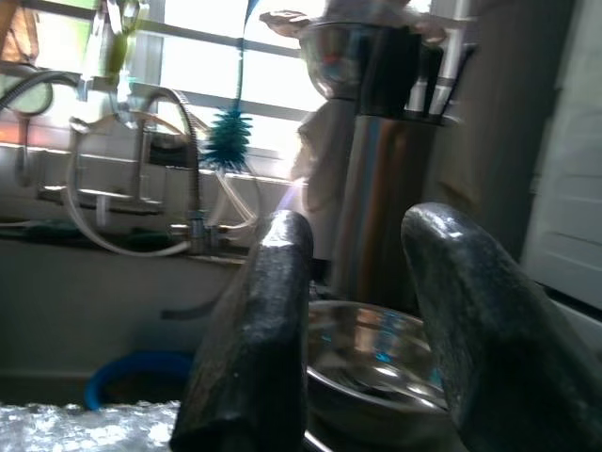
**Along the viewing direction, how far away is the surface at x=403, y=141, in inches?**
approx. 16.9 in

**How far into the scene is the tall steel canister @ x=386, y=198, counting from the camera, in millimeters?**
approx. 437 mm

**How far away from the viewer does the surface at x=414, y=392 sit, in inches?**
approx. 10.6 in

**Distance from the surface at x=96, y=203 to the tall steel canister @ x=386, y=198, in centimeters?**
approx. 44.1 cm

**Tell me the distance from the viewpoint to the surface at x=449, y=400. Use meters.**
approx. 0.073 m

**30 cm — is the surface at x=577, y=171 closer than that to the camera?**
no

